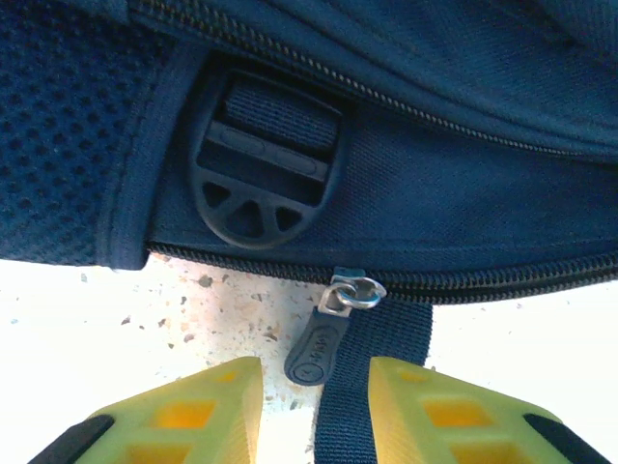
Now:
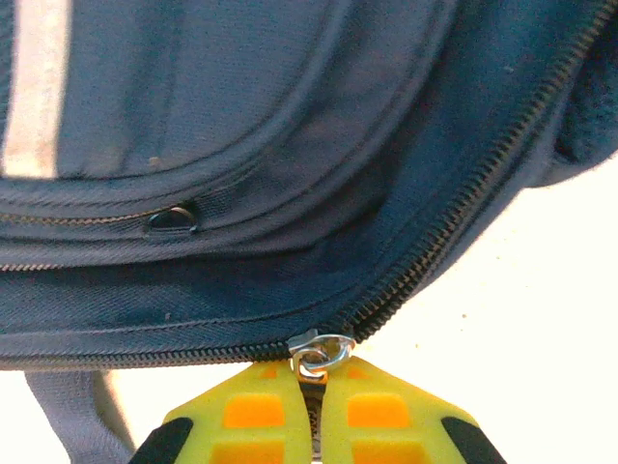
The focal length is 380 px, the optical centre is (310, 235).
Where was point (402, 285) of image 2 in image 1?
moved
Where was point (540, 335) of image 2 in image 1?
out of view
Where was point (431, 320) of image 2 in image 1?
out of view
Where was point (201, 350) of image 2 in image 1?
moved
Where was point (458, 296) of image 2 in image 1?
out of view
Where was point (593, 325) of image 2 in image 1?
out of view
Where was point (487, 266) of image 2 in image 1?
out of view
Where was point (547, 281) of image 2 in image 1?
out of view
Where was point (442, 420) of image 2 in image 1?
on the gripper
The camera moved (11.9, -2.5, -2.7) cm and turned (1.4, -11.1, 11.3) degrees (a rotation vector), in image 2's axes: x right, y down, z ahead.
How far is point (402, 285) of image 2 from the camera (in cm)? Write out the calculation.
Same point in image 1: it moved, so can't triangulate
Depth by eye ≈ 10.1 cm
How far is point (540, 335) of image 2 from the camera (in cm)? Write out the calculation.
Same point in image 1: out of view, so can't triangulate
Depth by eye ≈ 14.1 cm
